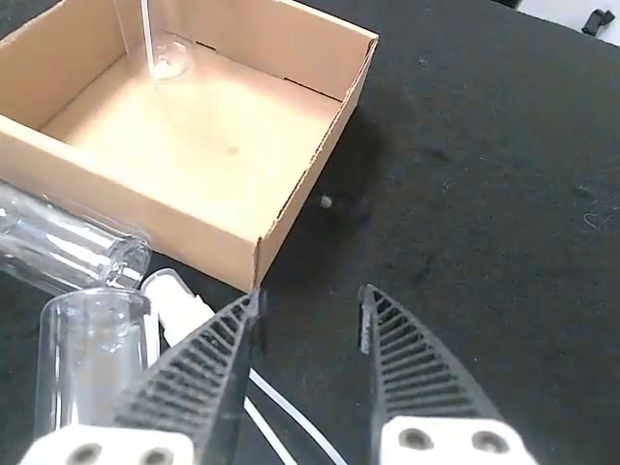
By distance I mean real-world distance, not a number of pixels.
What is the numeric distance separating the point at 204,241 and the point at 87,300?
0.195 feet

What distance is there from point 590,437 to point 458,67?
0.266 m

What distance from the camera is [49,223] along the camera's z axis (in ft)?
0.702

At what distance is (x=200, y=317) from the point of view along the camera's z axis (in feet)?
0.680

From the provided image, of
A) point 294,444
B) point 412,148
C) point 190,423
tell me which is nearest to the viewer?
point 190,423

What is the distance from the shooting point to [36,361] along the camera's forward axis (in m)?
0.204

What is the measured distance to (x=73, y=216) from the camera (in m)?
0.219

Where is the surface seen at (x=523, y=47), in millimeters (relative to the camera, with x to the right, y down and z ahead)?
(172, -154, 365)

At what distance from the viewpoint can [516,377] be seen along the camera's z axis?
0.233 meters

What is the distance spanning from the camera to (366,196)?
0.904ft

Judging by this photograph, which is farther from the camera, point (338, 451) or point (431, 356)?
point (338, 451)

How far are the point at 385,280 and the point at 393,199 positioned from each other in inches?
2.23

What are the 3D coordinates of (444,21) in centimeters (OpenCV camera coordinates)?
(10.7, -17.8, 37.0)

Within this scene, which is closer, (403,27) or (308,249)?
(308,249)

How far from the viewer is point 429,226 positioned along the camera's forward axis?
27.1 cm

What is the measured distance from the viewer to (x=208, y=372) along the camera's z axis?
0.098m

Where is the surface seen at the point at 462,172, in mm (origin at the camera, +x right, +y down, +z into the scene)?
(98, -40, 295)

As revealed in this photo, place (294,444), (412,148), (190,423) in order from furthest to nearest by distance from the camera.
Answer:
1. (412,148)
2. (294,444)
3. (190,423)

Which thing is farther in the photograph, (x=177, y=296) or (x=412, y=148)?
(x=412, y=148)

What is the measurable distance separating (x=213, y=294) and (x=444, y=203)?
0.504 feet

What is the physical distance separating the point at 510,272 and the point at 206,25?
261 mm

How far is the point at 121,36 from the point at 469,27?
10.81 inches

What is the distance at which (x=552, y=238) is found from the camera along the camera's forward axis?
0.912 ft
